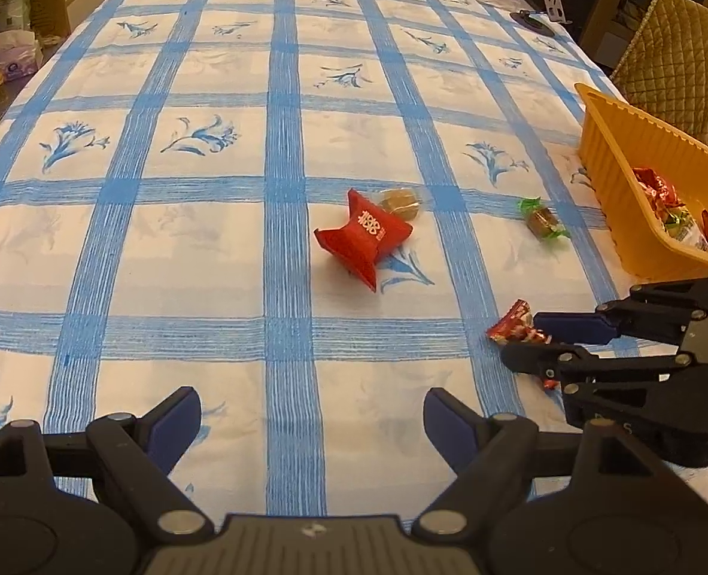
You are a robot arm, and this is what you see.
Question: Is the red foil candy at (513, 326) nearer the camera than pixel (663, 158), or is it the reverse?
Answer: red foil candy at (513, 326)

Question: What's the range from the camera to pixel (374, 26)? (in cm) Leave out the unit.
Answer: 49.2

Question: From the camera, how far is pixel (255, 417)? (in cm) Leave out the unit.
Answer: 21.2

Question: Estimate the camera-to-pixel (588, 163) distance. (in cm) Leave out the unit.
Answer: 39.1

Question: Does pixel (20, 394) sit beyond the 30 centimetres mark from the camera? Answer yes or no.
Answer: no

